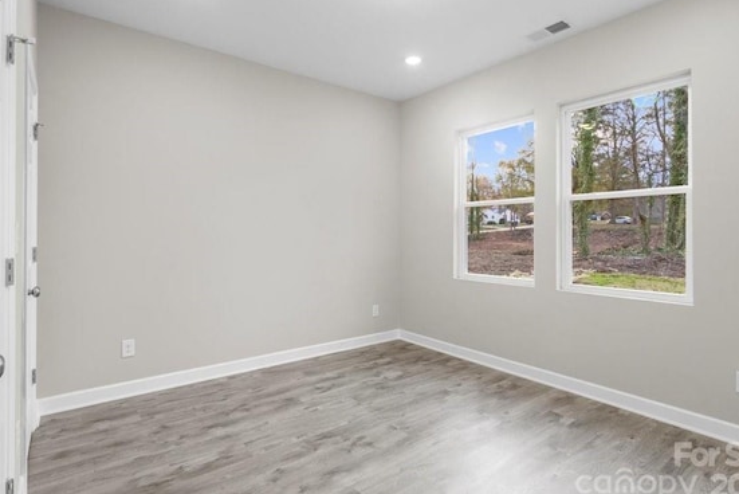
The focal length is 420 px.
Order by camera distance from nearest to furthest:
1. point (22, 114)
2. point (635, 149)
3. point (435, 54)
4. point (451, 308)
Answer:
1. point (22, 114)
2. point (635, 149)
3. point (435, 54)
4. point (451, 308)

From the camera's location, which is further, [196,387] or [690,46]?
[196,387]

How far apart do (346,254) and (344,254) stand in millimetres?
36

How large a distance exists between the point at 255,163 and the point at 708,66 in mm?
3557

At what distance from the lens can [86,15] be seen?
3.13m

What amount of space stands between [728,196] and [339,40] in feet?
9.94

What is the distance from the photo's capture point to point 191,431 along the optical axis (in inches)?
111

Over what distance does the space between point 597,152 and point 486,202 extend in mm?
1166

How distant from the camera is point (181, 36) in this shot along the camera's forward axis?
346 centimetres

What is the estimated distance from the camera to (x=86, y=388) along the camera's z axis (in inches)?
126

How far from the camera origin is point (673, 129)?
2907mm

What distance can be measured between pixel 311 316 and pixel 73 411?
2.03 meters

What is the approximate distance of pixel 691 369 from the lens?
2733 mm

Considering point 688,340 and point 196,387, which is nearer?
point 688,340

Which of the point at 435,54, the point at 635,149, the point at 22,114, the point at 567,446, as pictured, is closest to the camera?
the point at 22,114

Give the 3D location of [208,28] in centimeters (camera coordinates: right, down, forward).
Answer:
(-127, -172, 331)

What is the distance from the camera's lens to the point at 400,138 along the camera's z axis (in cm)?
508

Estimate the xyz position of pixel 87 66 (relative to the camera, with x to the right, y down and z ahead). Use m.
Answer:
(-2.08, -1.34, 3.15)

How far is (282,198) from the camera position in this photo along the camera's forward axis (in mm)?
4152

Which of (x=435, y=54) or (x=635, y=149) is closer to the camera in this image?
(x=635, y=149)

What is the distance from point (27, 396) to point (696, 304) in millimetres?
4075

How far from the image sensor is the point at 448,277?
4.51 meters

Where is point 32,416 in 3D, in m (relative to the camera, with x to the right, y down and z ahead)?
(-2.12, 1.07, 2.77)
